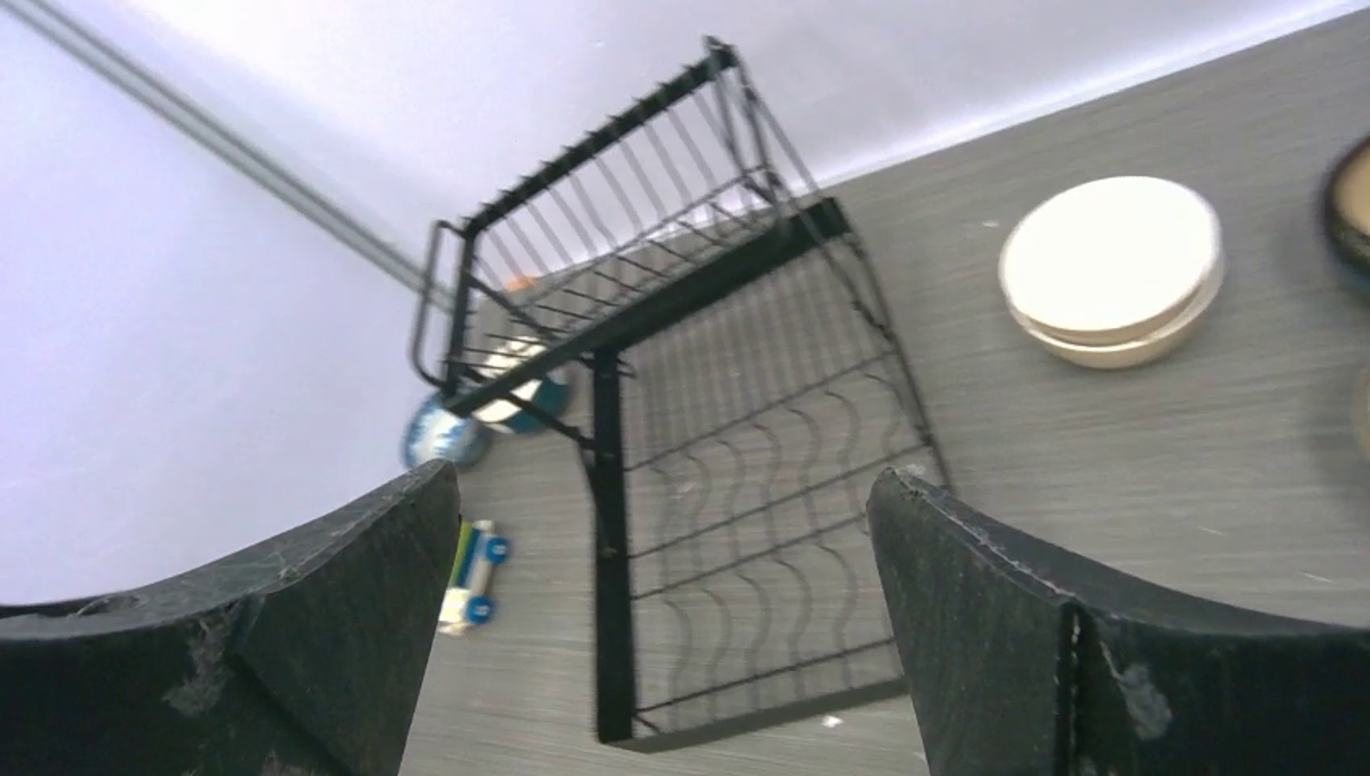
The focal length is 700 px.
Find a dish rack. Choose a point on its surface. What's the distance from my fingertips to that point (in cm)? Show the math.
Where the fingertips would meet: pixel (662, 481), depth ≈ 14.9 cm
Dish rack: pixel (773, 451), depth ≈ 59.5 cm
Forward = object depth − fingertip depth = 59.5 − 14.9 = 44.6 cm
Right of the fingertips ≈ 8.5 cm
Down from the fingertips ≈ 2.9 cm
Distance = √(forward² + right² + down²) = √(44.6² + 8.5² + 2.9²) = 45.5 cm
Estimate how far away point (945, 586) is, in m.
0.108
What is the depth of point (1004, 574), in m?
0.089
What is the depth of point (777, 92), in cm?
66.5
